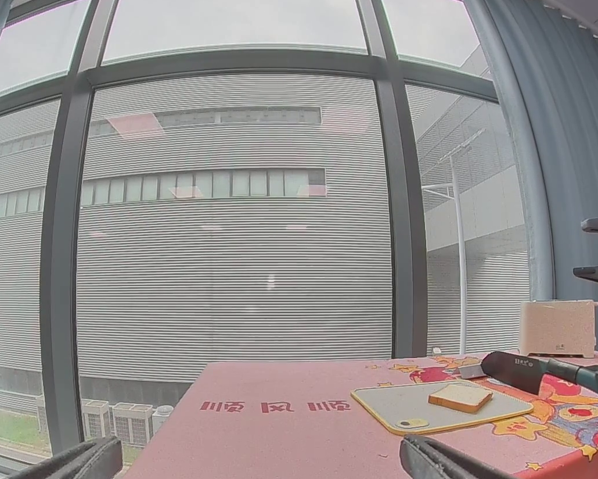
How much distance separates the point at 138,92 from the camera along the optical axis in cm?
127.9

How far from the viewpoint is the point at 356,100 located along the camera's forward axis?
4.596ft

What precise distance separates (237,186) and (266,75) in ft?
1.898

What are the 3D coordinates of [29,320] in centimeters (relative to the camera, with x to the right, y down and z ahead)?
(-116.8, 30.9, 97.9)

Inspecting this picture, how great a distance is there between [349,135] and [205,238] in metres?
0.771

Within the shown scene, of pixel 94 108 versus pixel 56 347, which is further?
pixel 94 108

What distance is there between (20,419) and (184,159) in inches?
57.14

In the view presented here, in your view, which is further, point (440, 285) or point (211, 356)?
point (440, 285)

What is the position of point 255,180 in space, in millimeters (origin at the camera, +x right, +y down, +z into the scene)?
(-174, -247, 1265)

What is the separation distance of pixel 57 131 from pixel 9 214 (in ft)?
1.534

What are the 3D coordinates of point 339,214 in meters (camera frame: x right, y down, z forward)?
(0.168, -0.105, 1.284)

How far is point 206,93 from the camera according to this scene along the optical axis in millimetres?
1316

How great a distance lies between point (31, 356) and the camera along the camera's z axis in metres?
0.949

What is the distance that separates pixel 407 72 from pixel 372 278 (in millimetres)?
1027

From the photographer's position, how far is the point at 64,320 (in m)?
0.974

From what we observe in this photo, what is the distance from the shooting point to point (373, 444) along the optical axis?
0.300m

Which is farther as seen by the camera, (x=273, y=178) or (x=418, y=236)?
(x=273, y=178)

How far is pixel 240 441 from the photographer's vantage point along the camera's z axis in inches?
11.87

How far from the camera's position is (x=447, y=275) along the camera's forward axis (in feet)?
4.166

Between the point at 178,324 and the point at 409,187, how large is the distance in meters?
1.053

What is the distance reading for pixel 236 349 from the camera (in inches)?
44.38
